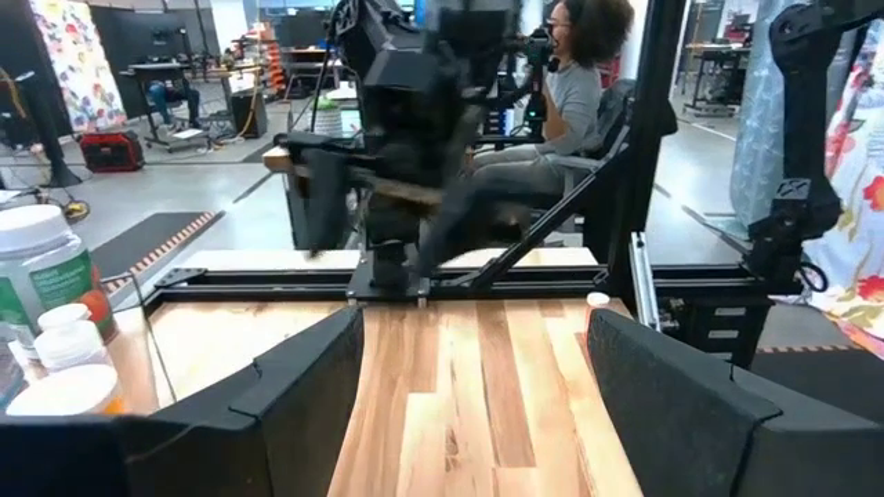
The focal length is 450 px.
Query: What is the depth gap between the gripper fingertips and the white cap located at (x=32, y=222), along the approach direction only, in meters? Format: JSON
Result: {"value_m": 0.217}
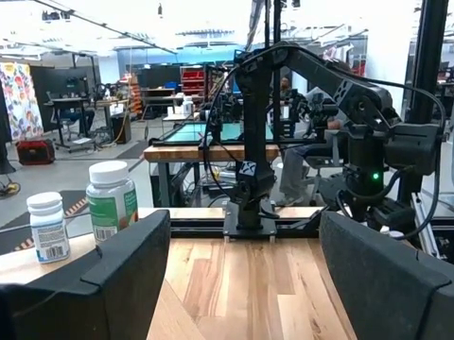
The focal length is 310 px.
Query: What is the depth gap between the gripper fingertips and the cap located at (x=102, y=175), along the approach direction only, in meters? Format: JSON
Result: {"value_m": 0.268}
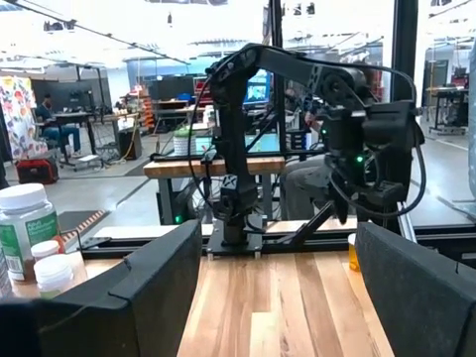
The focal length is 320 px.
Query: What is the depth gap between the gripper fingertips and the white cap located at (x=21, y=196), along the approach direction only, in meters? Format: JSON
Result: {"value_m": 0.257}
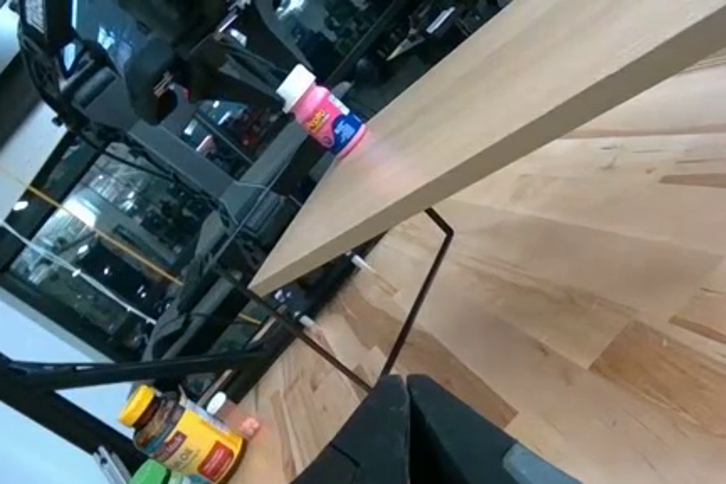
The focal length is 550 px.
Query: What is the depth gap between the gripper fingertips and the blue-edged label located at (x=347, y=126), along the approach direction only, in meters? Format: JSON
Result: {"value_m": 0.396}
